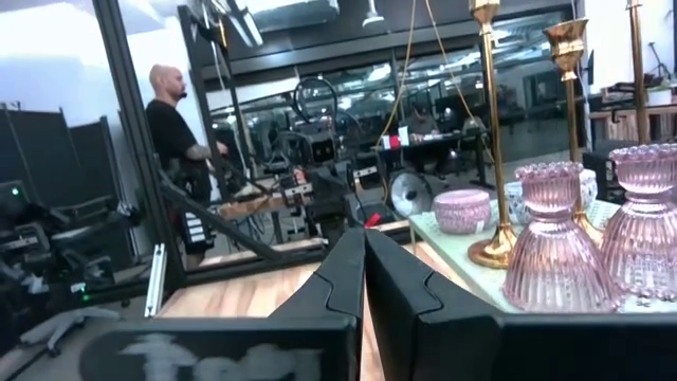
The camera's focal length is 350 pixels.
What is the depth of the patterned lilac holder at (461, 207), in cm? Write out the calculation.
Real size ≈ 6.0 cm
Edges: (434, 212), (490, 212)
Size in pixels = 490 - 434 = 56 px
Distance = focal length * real size / size in pixels = 350 * 6.0 / 56 = 37.5 cm
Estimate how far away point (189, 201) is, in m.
0.740
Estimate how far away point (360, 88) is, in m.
3.712
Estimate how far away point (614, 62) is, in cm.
318.0
